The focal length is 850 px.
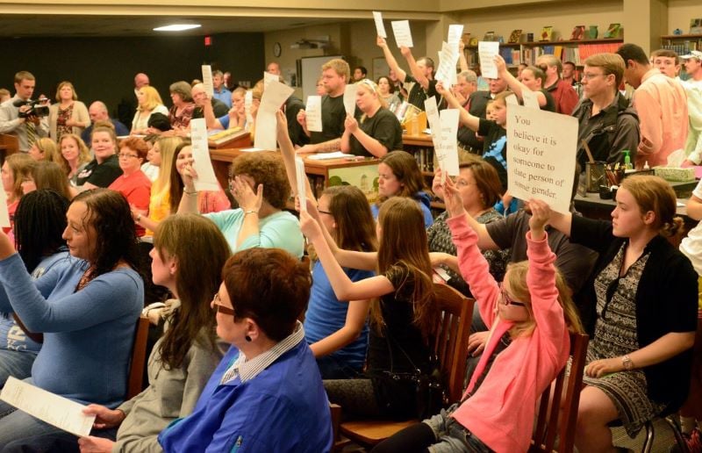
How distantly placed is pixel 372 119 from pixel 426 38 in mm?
9208

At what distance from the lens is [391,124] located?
19.0 ft

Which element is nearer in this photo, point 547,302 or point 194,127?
point 547,302

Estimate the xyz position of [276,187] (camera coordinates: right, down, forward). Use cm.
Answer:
(-33, -17, 377)

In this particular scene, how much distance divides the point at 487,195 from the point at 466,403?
1.52 m

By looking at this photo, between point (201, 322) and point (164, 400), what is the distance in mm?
251

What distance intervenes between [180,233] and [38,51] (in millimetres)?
16114

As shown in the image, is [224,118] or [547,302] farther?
[224,118]

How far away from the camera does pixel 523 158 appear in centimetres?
256

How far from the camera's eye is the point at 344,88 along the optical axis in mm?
6574

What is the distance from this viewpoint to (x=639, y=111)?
16.8ft

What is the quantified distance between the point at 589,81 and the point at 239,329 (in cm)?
335

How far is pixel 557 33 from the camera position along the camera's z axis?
12914mm

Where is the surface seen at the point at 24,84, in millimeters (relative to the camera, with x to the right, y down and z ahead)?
(-3575, -1550, 9305)

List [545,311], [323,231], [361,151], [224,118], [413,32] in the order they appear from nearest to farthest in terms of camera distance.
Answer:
[545,311] < [323,231] < [361,151] < [224,118] < [413,32]

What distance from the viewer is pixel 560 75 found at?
7.74 meters

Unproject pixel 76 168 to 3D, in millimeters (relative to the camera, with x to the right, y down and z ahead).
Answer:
(-2012, -422, 6242)

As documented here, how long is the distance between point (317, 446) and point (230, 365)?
0.35m

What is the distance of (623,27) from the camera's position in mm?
11742

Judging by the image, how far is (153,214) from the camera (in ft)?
15.6

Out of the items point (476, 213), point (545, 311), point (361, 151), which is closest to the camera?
point (545, 311)

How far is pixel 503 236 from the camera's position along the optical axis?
140 inches

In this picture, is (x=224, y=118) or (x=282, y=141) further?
(x=224, y=118)
